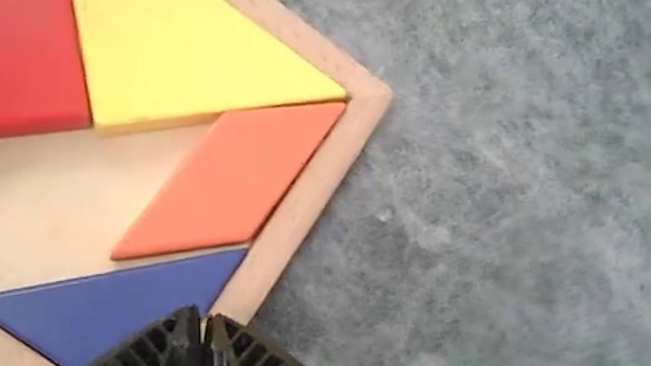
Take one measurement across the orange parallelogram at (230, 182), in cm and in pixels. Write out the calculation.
Real size ~ 2.6 cm
Opposite edges: (191, 152), (269, 213)
Apparent size = sqrt((269 - 191)**2 + (213 - 152)**2) = 99 px
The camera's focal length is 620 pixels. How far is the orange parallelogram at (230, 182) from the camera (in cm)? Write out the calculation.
Depth = focal length * real size / apparent size = 620 * 2.6 / 99 = 16.3 cm
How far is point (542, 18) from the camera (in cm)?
20.5
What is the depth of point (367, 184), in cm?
18.0
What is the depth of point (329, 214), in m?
0.175
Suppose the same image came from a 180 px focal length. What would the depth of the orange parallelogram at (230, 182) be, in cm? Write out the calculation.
Depth = focal length * real size / apparent size = 180 * 2.6 / 99 = 4.7 cm
